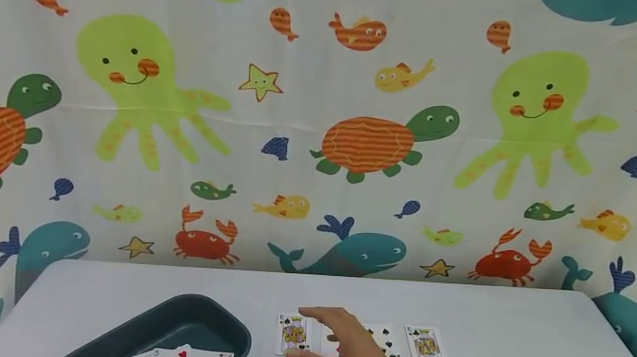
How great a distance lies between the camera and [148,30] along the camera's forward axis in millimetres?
645

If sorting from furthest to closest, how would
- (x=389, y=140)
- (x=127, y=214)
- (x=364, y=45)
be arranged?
(x=127, y=214)
(x=389, y=140)
(x=364, y=45)

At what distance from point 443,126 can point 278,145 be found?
0.862 feet

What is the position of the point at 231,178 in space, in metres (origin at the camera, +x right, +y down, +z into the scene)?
(-0.154, 0.002, 0.760)

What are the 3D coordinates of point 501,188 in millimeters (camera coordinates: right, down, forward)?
(317, 21, 763)

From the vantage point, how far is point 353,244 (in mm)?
829

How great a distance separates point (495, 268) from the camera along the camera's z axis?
867 millimetres

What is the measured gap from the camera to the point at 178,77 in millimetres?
678

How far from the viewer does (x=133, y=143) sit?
730mm

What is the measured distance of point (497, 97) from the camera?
0.67 m

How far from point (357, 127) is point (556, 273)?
0.55 metres

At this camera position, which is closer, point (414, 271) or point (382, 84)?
point (382, 84)

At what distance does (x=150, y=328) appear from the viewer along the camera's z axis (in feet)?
1.99

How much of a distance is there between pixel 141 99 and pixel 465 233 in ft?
2.06

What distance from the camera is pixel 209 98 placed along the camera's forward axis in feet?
2.24

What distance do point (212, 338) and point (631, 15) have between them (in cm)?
76.8

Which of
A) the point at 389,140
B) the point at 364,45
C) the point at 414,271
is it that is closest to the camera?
the point at 364,45

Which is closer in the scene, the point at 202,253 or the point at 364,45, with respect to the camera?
the point at 364,45

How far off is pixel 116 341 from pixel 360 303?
0.40 metres

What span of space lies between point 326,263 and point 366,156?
10.79 inches

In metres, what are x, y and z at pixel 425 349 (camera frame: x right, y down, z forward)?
(0.170, 0.300, 0.657)

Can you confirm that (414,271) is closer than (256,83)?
No

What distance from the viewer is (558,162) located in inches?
29.04
